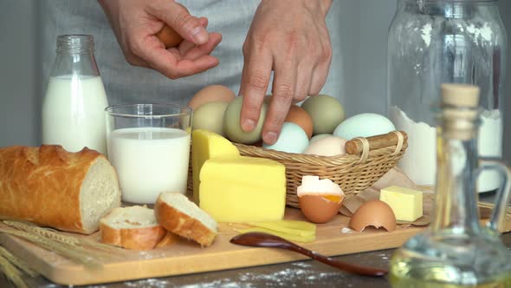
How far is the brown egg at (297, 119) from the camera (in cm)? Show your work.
Edge pixels: (288, 112), (313, 130)
Real size ≈ 3.1 cm
Size in pixels = √((313 − 288)² + (130 − 112)²) = 31 px
Focal length ≈ 1280 px
Depth = focal length × real size / size in pixels = 1280 × 3.1 / 31 = 128.0 cm
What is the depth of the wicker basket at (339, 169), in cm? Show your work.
Edge pixels: (189, 165), (396, 165)
Real size ≈ 19.0 cm
Size in pixels = 396 − 189 = 207 px
Depth = focal length × real size / size in pixels = 1280 × 19.0 / 207 = 117.5 cm
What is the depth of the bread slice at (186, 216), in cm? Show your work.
Edge pixels: (155, 202), (218, 232)
Real size ≈ 5.7 cm
Size in pixels = √((218 − 155)² + (232 − 202)²) = 70 px
Depth = focal length × real size / size in pixels = 1280 × 5.7 / 70 = 104.2 cm
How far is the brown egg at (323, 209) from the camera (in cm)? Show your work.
Edge pixels: (298, 202), (342, 203)
Real size ≈ 3.8 cm
Size in pixels = √((342 − 298)² + (203 − 202)²) = 44 px
Depth = focal length × real size / size in pixels = 1280 × 3.8 / 44 = 110.5 cm
